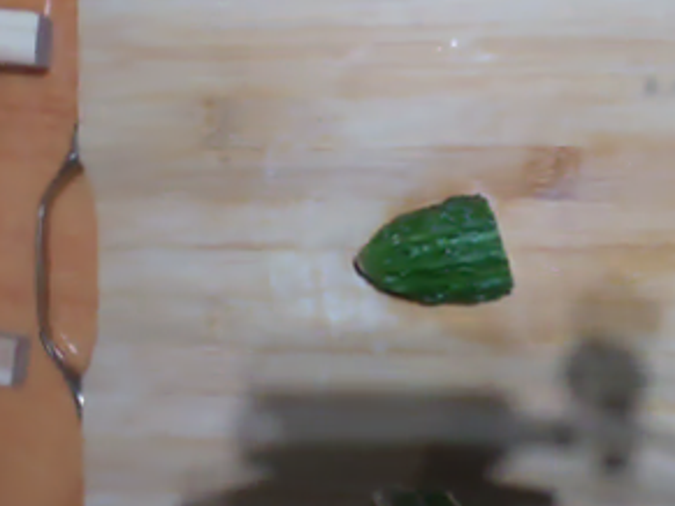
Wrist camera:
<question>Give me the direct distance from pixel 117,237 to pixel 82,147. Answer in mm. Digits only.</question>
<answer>37</answer>
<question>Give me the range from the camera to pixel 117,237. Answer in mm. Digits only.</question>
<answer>398</answer>
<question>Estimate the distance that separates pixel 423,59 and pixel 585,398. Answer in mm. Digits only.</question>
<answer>139</answer>
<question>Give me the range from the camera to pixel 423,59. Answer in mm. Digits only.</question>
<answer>394</answer>
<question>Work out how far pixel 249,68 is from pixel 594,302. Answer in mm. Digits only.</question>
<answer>154</answer>
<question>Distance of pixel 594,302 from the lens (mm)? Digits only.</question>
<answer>396</answer>
